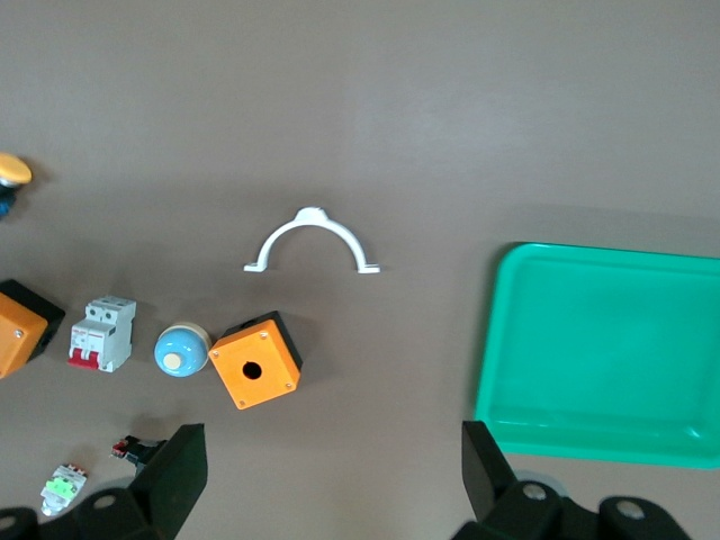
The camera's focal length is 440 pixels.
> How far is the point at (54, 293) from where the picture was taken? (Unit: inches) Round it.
About 21 inches.
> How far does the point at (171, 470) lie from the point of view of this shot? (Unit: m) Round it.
Somewhere near 0.12 metres.
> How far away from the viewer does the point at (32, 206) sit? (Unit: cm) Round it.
That's 50 centimetres.
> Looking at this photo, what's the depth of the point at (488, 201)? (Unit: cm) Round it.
The camera is 49 centimetres from the point at (488, 201).
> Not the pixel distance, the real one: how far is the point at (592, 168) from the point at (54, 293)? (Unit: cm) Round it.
It comes to 64 centimetres.
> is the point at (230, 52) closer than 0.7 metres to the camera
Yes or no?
yes
